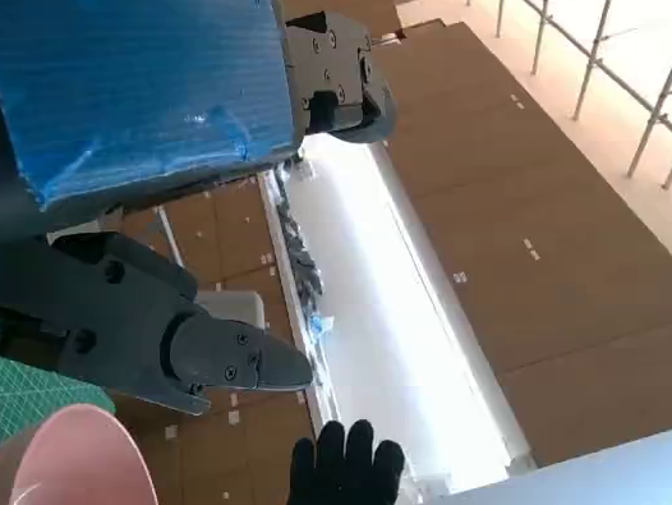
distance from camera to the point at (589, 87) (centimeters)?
Around 336 cm.
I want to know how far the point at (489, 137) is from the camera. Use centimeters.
It's roughly 284 cm from the lens.
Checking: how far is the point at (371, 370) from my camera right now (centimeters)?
Looks like 232 cm.
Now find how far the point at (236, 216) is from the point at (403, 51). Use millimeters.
About 1823 mm, straight-line.
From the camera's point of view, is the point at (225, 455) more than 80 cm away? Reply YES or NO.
YES
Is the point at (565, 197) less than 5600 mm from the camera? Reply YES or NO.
YES
